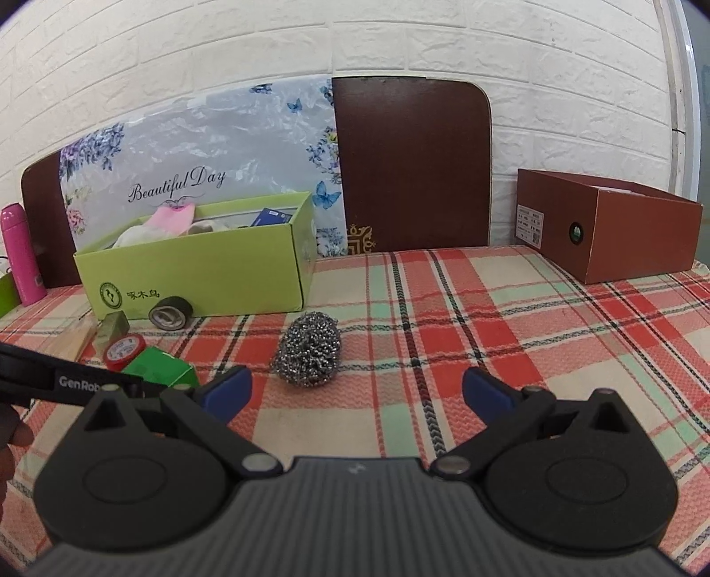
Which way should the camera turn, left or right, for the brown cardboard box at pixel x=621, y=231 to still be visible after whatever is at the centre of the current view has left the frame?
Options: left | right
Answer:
right
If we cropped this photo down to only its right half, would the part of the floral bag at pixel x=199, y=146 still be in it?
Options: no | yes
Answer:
no
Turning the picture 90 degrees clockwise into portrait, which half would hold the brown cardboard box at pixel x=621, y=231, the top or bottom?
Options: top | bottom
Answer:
bottom
